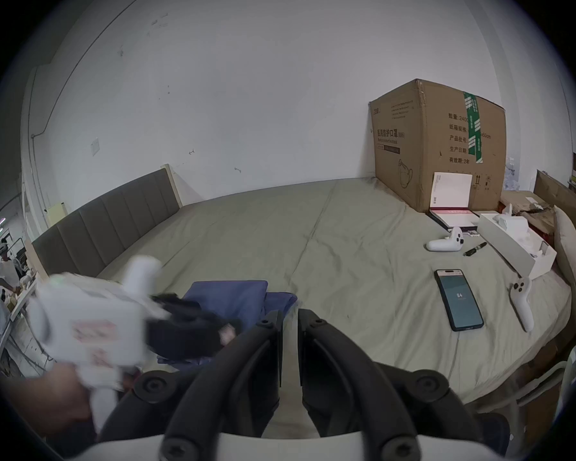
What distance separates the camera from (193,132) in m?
1.09

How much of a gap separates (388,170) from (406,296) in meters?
0.79

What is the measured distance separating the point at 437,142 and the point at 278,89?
94.2 cm

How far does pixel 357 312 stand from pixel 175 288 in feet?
1.52

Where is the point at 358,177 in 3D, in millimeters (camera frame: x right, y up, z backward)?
(464, 349, -1119)

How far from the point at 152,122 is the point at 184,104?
35.3cm

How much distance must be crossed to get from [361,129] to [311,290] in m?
1.08

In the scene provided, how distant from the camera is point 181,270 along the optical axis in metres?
0.51

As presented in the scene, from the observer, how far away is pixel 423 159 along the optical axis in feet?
1.64

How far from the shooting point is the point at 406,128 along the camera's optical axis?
564 millimetres

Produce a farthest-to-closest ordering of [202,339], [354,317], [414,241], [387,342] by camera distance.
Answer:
[414,241]
[354,317]
[387,342]
[202,339]

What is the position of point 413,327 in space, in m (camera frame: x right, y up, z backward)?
(0.215, -0.164, -0.234)

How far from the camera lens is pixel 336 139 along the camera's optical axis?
1.05 meters

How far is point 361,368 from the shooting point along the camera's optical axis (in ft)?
0.17

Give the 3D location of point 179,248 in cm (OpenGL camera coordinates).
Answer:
(-43.7, -6.8, -65.1)

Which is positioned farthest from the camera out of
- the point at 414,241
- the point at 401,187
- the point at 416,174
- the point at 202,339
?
the point at 401,187

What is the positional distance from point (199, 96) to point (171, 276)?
121.0 centimetres

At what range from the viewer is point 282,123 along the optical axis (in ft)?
3.40

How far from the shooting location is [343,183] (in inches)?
40.59

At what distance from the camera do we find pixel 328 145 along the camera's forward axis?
1076 millimetres

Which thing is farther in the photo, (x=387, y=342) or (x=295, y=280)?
(x=295, y=280)

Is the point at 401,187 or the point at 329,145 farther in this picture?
the point at 329,145
